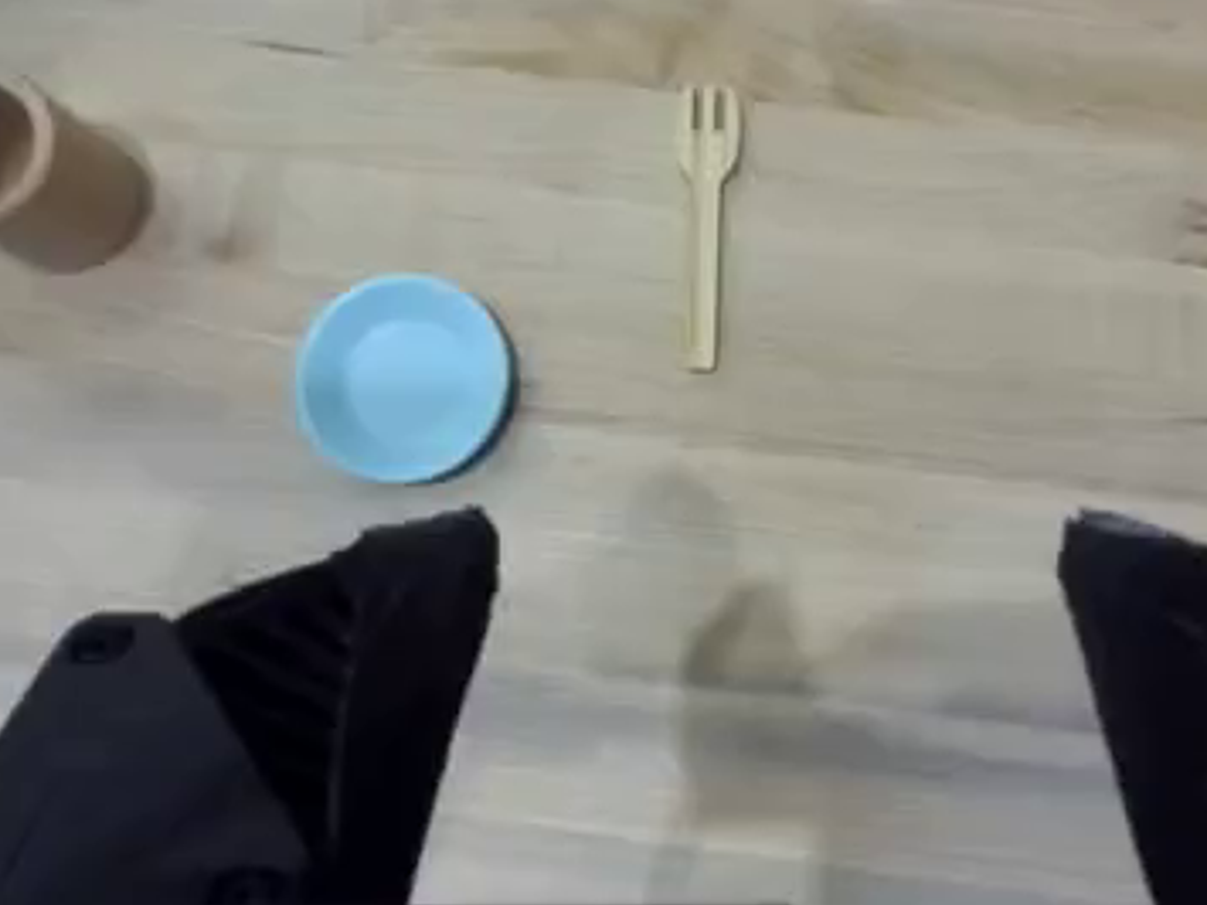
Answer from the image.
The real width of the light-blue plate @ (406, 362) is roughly 80mm.
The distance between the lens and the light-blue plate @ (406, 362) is 464mm.
